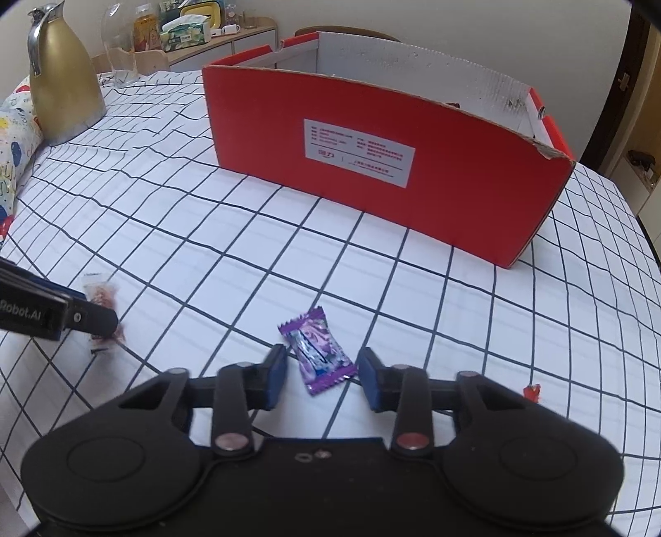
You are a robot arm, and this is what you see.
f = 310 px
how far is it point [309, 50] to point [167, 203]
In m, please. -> 0.252 m
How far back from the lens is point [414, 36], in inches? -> 30.0 in
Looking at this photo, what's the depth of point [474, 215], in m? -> 0.189 m
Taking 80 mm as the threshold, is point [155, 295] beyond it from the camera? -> Yes
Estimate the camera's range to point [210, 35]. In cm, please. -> 66.0 cm
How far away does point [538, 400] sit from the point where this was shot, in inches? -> 5.9 in
